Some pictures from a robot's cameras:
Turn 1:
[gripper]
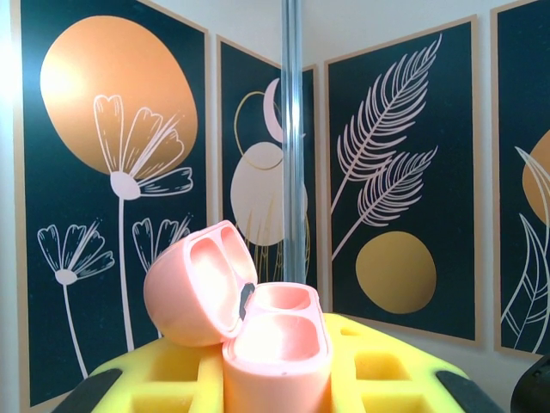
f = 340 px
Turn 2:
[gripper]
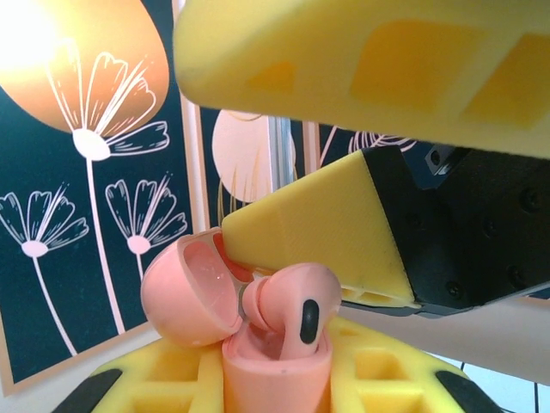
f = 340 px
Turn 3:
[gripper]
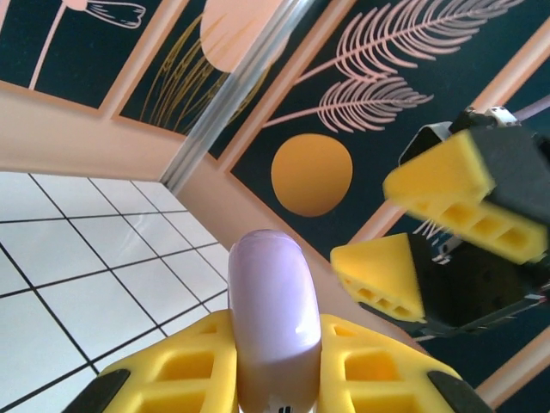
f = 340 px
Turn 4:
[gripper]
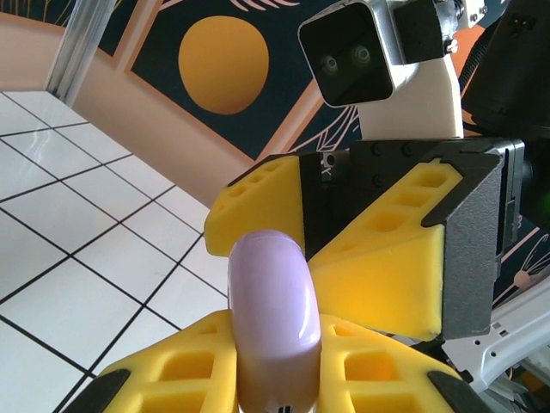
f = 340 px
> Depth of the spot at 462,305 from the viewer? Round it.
4 in
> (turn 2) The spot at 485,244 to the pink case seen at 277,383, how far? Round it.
3 in
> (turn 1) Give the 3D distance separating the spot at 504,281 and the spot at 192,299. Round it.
28 in
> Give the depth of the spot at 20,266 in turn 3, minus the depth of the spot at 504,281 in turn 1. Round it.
-10 in
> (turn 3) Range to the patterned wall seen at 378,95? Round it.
27 in
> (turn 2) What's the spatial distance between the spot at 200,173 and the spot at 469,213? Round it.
23 in
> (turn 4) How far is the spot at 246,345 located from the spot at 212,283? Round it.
17 in
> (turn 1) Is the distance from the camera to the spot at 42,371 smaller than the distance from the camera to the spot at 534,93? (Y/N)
Y
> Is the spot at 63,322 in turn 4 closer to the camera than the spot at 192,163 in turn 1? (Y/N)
Y
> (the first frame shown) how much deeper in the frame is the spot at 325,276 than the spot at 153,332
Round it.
10 in
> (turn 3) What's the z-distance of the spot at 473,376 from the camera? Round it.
25 in
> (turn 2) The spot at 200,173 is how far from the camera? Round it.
26 in
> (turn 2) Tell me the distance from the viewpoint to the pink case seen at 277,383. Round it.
2 in
